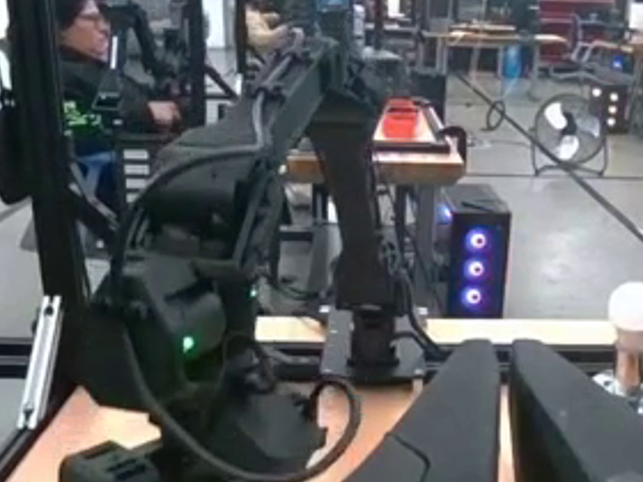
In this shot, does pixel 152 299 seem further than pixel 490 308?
No

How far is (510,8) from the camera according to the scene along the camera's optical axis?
5.016 meters

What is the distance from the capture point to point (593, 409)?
75mm

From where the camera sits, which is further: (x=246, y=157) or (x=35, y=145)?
(x=35, y=145)

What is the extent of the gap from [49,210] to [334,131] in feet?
1.167

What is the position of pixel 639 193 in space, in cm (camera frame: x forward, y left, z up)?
(502.4, -226.1, 33.7)

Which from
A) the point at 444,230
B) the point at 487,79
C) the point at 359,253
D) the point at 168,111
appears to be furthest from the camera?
the point at 487,79

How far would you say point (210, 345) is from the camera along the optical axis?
0.425m

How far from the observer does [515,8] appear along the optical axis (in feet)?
16.471

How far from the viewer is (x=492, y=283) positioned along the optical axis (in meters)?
3.141

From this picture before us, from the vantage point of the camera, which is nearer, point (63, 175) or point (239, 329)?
point (239, 329)

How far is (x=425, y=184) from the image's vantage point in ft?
7.433

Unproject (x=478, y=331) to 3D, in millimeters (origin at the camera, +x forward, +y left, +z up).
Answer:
(1062, -232, -132)

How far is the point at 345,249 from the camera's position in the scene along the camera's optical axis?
2.674 ft

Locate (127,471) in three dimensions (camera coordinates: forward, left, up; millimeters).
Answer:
(443, 111, -134)

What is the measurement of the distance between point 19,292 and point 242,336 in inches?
125.59

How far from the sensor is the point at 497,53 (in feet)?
17.118

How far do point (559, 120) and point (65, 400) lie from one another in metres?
5.045

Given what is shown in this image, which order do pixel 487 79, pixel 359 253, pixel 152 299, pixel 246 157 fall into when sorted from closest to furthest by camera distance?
pixel 152 299, pixel 246 157, pixel 359 253, pixel 487 79

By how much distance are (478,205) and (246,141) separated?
276.6cm

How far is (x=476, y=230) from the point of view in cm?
309.0

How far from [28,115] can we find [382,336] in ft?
1.499

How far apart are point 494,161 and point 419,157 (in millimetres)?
3274
